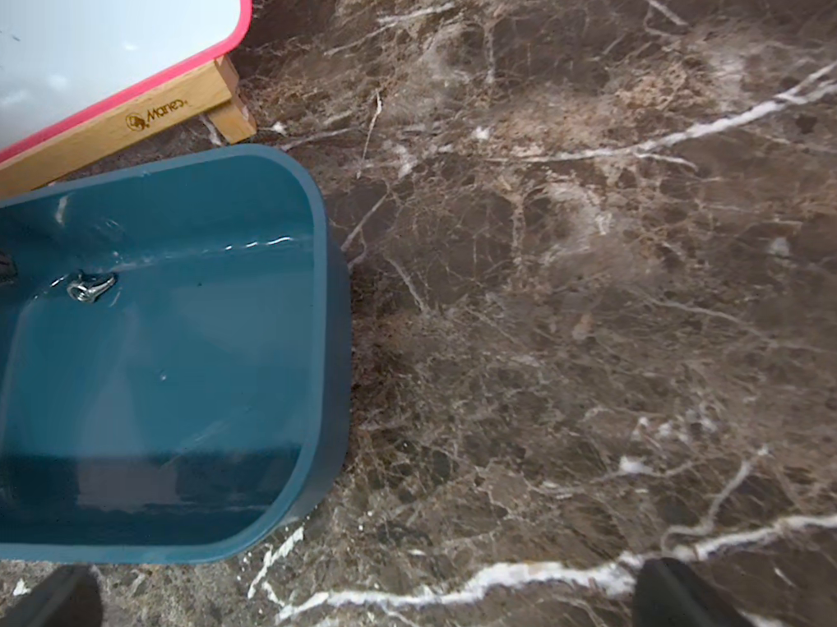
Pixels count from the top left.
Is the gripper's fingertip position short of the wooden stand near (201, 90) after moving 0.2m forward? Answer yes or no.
Yes
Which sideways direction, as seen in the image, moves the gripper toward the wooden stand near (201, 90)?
Left
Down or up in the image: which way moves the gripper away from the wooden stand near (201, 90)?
Down
